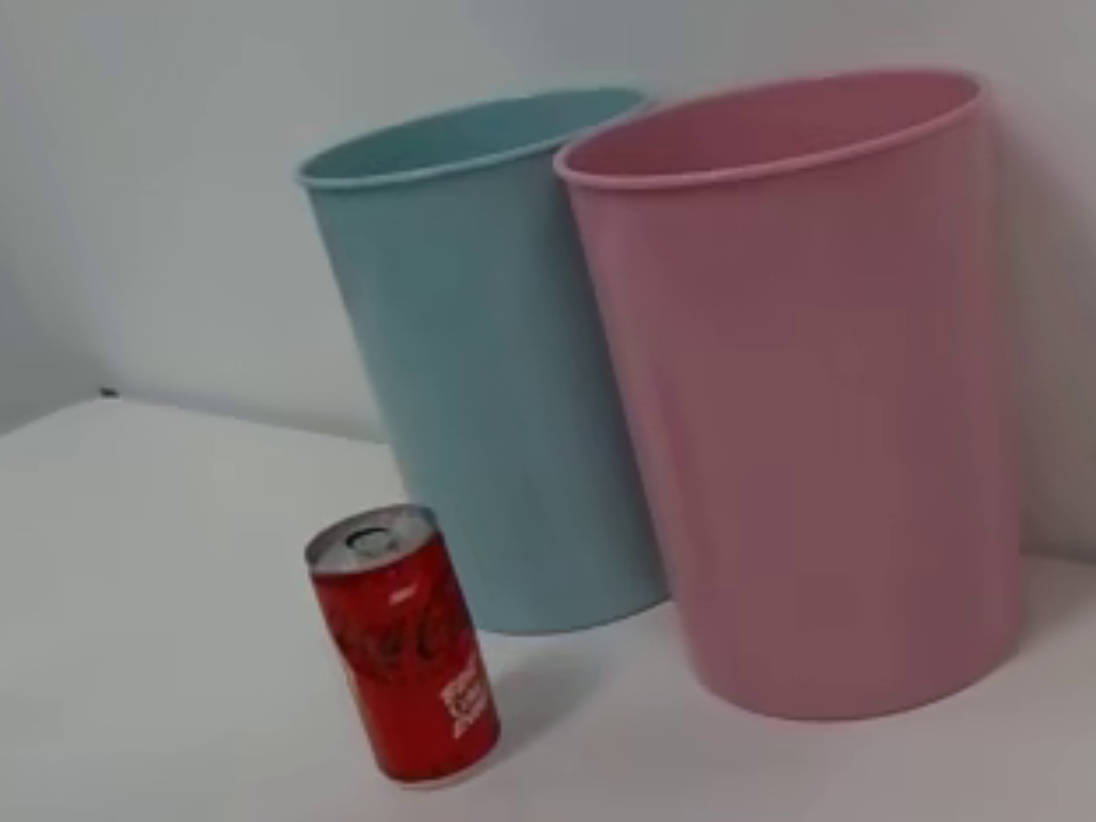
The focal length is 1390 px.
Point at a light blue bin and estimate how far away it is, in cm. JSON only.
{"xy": [460, 278], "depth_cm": 56.8}
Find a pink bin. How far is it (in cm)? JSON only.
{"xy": [807, 341], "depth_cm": 46.9}
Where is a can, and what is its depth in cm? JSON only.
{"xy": [397, 613], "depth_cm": 51.5}
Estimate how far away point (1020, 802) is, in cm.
48.1
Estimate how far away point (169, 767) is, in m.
0.60
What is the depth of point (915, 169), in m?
0.45
